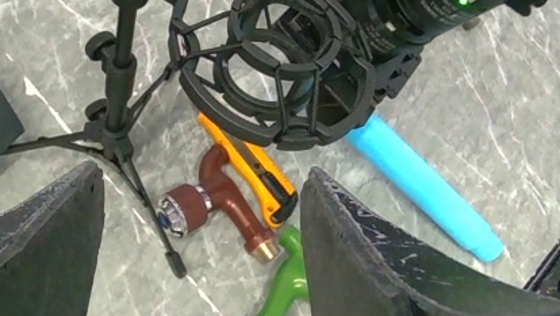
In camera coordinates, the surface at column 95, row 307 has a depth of 17 in.
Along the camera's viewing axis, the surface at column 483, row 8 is 13 in out.
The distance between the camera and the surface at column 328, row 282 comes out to 4 in.
